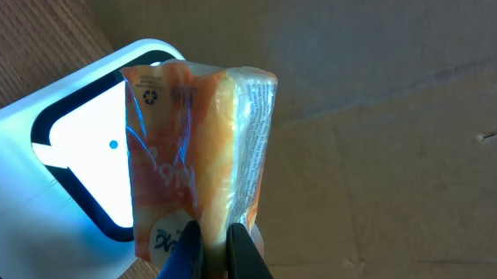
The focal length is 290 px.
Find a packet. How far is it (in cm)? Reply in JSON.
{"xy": [200, 105], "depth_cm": 7.2}
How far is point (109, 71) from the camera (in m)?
0.134
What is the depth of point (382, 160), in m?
0.202
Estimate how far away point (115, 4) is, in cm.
23.3
